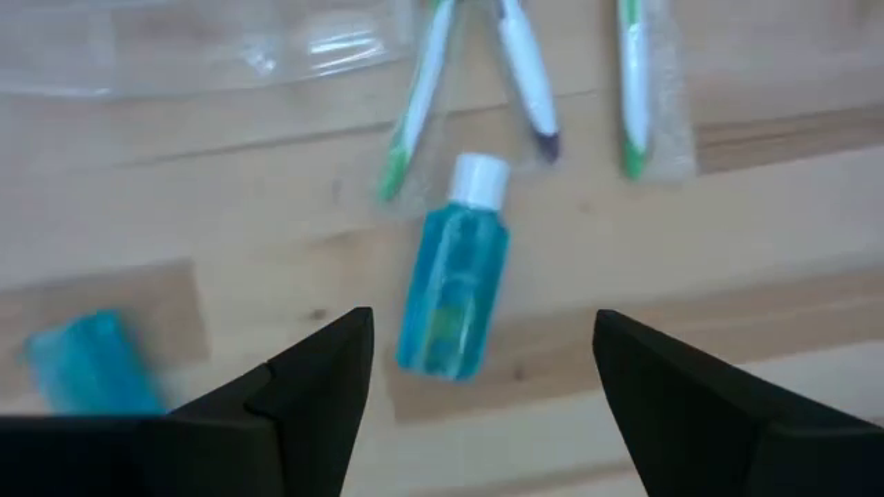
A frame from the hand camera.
Estimate depth: the toothbrush located at (409, 129). Give it in inches.
The toothbrush located at (409, 129) has a depth from the camera of 7.2in.
In the wrist camera's image, what's the vertical gap between the toothbrush located at (409, 129) and the gripper's pointing direction? Give it in inches.
The gripper's vertical error to the toothbrush located at (409, 129), expressed in its own frame, is 1.5in up.
Quick one: lateral offset from the jaws to the toothbrush located at (409, 129)? Give it in inches.
Centering the tool tip on the toothbrush located at (409, 129) calls for a sideways translation of 1.0in to the left.
